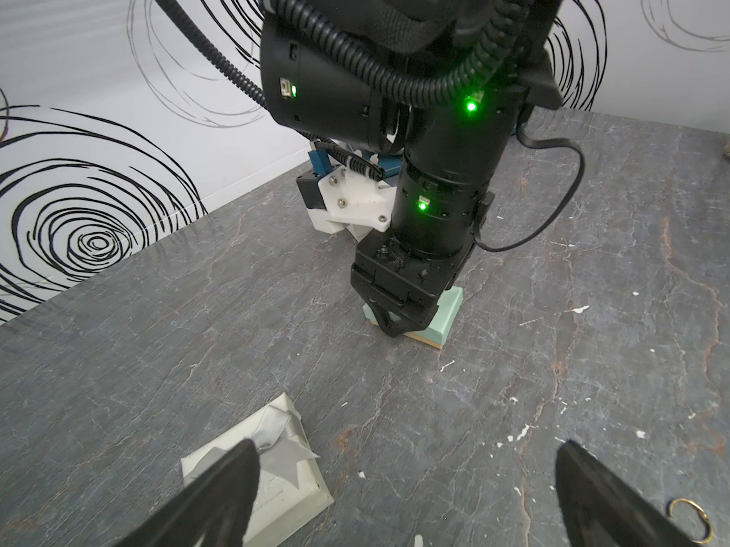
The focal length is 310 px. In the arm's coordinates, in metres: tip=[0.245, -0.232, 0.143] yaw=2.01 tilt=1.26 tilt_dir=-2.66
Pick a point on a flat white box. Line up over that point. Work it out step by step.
Flat white box: at (295, 482)
Spot straight below the gripper: (438, 528)
Gap right in the picture ≈ -0.083 m
Gap up in the picture ≈ 0.017 m
Picture right, in the arm's axes = (cos(yaw), sin(yaw)) = (cos(2.01), sin(2.01)) = (-0.425, 0.905)
Picture up, in the arm's axes = (-sin(yaw), cos(yaw)) = (-0.905, -0.425)
Move = gap right * picture right + gap up * picture up = -0.083 * (-0.425, 0.905) + 0.017 * (-0.905, -0.425) = (0.020, -0.082) m
Target = tip + move = (0.245, -0.232) + (0.020, -0.082) = (0.265, -0.314) m
Length of the move = sqrt(0.020^2 + (-0.082)^2) = 0.084 m
Lined up already (within 0.02 m)? 0.084 >= 0.02, so no
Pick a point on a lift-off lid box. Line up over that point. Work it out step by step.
Lift-off lid box: at (447, 309)
Spot straight below the gripper: (438, 528)
Gap right in the picture ≈ 0.019 m
Gap up in the picture ≈ 0.140 m
Picture right, in the arm's axes = (cos(yaw), sin(yaw)) = (cos(2.01), sin(2.01)) = (-0.425, 0.905)
Picture up, in the arm's axes = (-sin(yaw), cos(yaw)) = (-0.905, -0.425)
Move = gap right * picture right + gap up * picture up = 0.019 * (-0.425, 0.905) + 0.140 * (-0.905, -0.425) = (-0.135, -0.042) m
Target = tip + move = (0.245, -0.232) + (-0.135, -0.042) = (0.110, -0.274) m
Length of the move = sqrt((-0.135)^2 + (-0.042)^2) = 0.141 m
Lined up already (within 0.02 m)? 0.141 >= 0.02, so no
